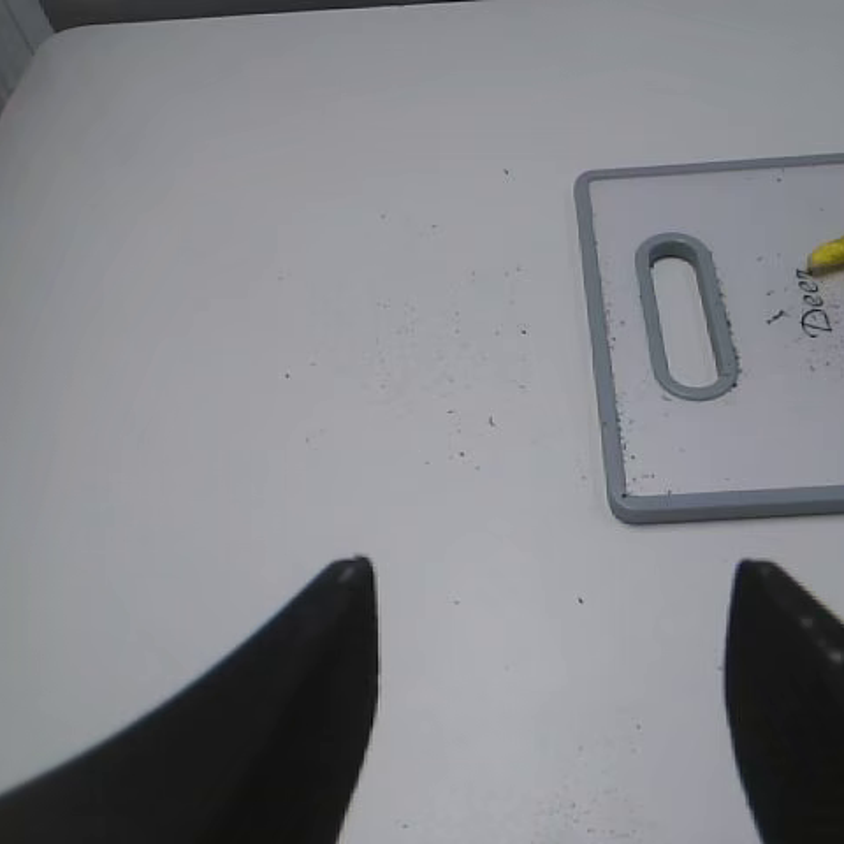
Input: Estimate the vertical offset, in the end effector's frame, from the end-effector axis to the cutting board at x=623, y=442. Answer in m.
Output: 0.084 m down
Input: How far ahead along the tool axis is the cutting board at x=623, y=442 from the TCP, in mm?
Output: ~258 mm
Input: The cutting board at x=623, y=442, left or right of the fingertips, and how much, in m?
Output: 0.036 m right
